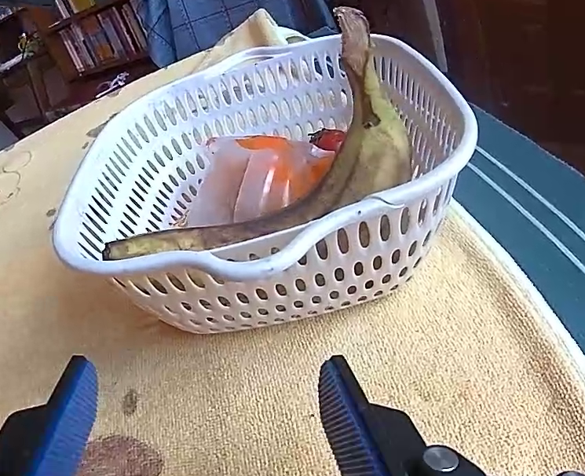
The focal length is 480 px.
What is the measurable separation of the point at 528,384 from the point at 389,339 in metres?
0.06

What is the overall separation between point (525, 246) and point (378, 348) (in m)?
0.09

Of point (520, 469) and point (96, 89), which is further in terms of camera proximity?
point (96, 89)

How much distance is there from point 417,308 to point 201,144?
0.16 m

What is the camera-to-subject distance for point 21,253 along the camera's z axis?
303 mm

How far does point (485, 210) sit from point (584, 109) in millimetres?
1420

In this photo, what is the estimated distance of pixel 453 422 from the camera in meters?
0.15

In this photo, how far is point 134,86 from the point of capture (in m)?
0.49

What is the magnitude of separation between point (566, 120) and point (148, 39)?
4.458ft

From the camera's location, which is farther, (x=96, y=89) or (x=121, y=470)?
(x=96, y=89)

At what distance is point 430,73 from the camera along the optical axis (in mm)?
190

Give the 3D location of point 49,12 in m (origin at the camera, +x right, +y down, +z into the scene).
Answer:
(-1.065, -1.051, 1.830)

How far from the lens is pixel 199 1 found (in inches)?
50.04

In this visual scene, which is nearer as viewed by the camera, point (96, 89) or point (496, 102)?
point (496, 102)

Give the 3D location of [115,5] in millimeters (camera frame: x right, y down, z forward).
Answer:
(-671, -940, 1676)

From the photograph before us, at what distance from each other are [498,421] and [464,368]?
0.99 inches

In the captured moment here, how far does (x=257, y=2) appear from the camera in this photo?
120.3 cm

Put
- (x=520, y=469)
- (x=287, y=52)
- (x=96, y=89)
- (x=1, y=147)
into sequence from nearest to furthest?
(x=520, y=469) → (x=287, y=52) → (x=96, y=89) → (x=1, y=147)

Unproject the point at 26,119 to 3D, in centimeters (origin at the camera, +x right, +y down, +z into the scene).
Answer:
(-174.4, -80.9, 280.4)

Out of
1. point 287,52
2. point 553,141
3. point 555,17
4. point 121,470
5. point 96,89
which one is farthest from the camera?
point 96,89

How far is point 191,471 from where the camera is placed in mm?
157

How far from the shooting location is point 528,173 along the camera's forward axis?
24.2 cm

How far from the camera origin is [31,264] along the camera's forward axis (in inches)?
11.39
